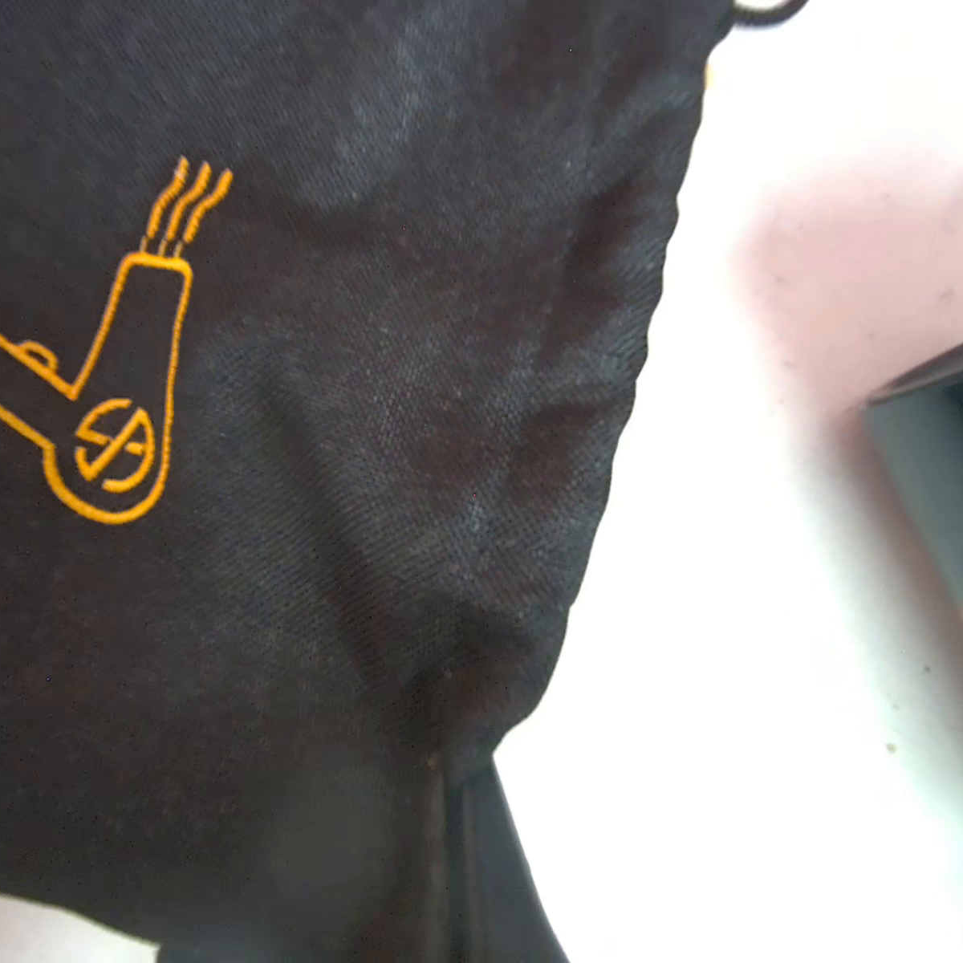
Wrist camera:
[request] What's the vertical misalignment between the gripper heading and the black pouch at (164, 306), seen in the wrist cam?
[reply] Up by 6.7 centimeters
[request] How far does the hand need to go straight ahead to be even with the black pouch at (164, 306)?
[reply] 5.1 centimeters
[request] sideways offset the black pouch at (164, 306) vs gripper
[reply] Left by 5.9 centimeters
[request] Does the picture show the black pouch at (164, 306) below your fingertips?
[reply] No
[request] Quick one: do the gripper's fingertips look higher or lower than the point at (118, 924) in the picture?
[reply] Higher
